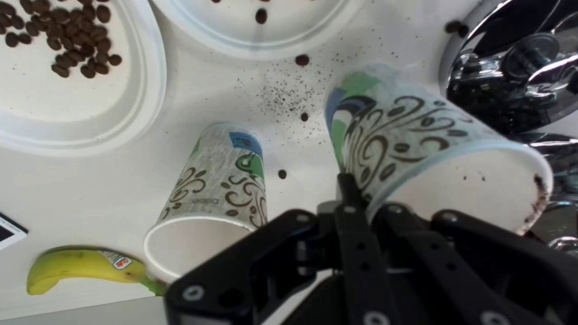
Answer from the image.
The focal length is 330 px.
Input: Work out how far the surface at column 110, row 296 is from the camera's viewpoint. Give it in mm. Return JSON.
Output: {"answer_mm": 521}
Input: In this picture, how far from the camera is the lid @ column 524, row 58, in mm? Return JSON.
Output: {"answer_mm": 231}
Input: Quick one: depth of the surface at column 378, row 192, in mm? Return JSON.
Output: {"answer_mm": 131}
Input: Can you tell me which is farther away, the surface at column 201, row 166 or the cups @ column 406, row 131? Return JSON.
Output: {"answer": "surface at column 201, row 166"}
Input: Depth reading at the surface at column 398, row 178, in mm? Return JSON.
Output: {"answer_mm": 126}
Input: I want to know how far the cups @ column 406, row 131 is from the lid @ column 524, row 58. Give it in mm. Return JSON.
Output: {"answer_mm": 158}
